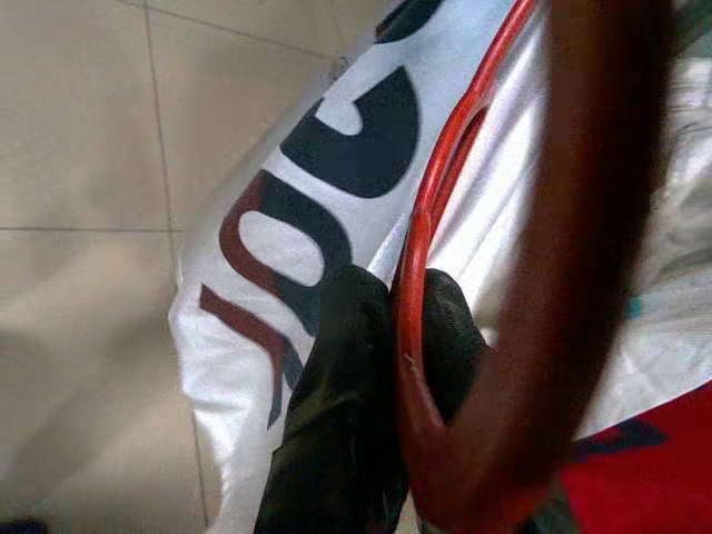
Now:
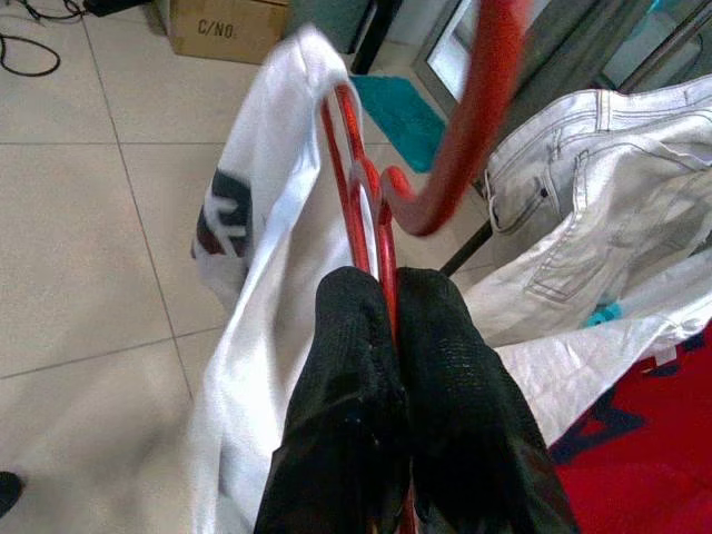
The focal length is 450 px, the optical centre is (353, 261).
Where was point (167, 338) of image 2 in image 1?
[163, 230]
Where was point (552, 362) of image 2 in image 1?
hidden
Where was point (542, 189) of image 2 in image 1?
hidden
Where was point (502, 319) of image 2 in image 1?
hidden
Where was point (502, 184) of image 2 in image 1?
hidden
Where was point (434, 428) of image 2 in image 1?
on the gripper
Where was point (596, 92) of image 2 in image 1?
out of view
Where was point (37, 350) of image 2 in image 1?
[26, 209]
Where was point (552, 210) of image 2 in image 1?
hidden
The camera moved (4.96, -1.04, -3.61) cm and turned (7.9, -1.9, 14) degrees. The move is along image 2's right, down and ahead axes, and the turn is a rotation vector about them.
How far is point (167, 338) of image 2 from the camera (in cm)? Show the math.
Same point in image 1: (163, 230)
Lens distortion: small
Without the rotation = (163, 230) rotated by (-7.9, 1.9, -14) degrees = (185, 336)
Disparity in x = 185 − 167 = 18 px
Pixels from centre = 185 − 353 = -168 px
Depth = (focal length × move right − pixels from centre × move ahead) / disparity = (450 × 4.96 − (-168) × (-3.61)) / 18 = (2232 − 606.48) / 18 = 1625.52 / 18 = 90.3 cm
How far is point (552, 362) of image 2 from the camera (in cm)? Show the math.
Same point in image 1: hidden, so can't triangulate
Depth ≈ 32.8 cm
